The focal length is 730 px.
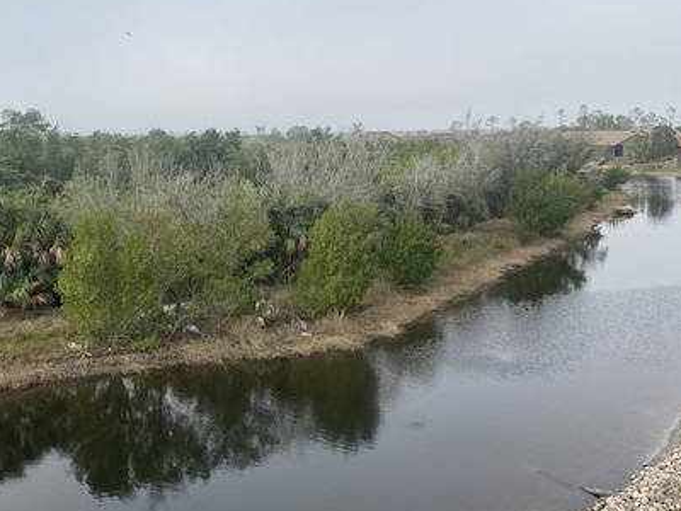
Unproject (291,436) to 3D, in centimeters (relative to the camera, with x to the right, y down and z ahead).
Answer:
(-144, 537, 2149)

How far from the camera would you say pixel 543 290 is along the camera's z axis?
40014 mm

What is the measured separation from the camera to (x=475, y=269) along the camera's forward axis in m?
42.9

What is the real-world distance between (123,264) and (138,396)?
4729 millimetres

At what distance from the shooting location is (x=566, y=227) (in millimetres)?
57176

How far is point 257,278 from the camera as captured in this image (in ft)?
102

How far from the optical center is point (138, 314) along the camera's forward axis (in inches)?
1054

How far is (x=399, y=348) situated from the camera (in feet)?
96.8

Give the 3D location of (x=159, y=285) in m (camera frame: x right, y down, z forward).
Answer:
(-6.80, 1.12, 27.22)

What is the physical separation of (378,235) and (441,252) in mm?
6538

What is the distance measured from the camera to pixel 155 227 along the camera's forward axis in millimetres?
27342

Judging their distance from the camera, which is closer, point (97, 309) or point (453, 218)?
point (97, 309)

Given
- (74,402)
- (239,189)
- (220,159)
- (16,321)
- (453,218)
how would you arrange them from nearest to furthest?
1. (74,402)
2. (16,321)
3. (239,189)
4. (453,218)
5. (220,159)

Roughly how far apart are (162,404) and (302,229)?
39.2ft

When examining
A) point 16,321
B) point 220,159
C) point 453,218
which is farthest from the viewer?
point 220,159

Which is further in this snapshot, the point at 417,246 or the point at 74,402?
the point at 417,246

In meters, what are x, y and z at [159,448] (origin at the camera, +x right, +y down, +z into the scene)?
(-5.21, 5.54, 20.71)

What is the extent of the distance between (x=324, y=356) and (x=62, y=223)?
11.9m

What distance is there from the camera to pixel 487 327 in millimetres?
32580

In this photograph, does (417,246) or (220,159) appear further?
(220,159)

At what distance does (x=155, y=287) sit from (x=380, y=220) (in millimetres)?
13432

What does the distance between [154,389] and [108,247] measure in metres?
5.20

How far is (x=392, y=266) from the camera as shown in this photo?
35976 millimetres
